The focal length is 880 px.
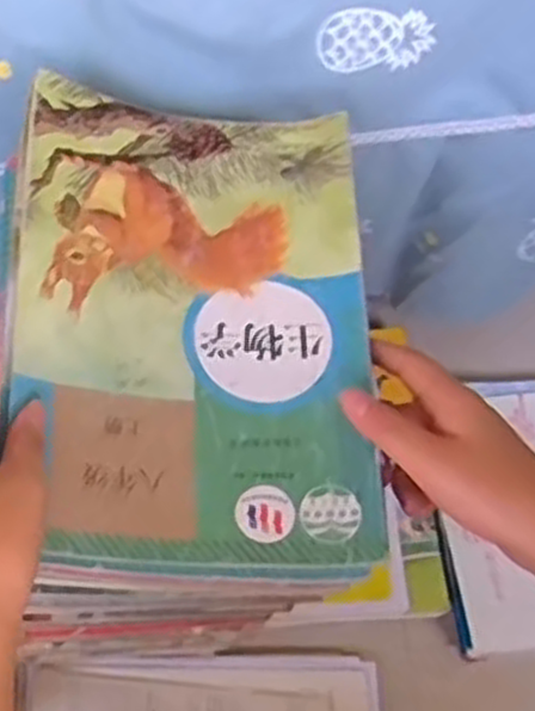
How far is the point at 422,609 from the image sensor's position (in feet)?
2.63

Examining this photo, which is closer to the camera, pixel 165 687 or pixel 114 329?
pixel 114 329

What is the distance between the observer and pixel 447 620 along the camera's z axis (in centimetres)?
80.3

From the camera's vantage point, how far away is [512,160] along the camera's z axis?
69.3 cm

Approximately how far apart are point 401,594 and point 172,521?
43.3 cm

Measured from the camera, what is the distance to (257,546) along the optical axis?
1.375ft

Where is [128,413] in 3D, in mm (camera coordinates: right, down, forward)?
(-69, 29, 432)

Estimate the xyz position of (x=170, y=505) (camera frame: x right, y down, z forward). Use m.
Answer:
(-0.047, 0.073, 0.418)

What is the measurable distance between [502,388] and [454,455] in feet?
1.71

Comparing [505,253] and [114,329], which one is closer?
[114,329]

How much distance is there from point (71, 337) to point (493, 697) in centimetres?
55.6

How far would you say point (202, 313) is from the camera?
1.549ft

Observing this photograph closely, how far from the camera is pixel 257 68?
56.2cm

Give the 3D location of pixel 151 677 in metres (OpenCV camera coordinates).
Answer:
(-0.101, 0.283, 0.744)

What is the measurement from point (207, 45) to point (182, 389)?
22.0 cm

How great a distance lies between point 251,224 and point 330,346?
0.09 m

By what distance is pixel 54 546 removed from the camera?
0.39 meters

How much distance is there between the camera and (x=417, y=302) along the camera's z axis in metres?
0.86

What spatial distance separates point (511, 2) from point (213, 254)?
0.24m

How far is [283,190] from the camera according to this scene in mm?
517
